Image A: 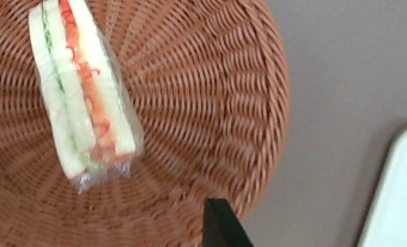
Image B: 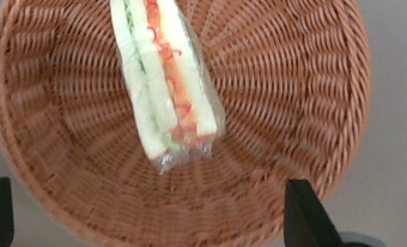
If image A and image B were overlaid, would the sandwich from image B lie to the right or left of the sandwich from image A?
Right
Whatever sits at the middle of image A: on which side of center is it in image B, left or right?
Right
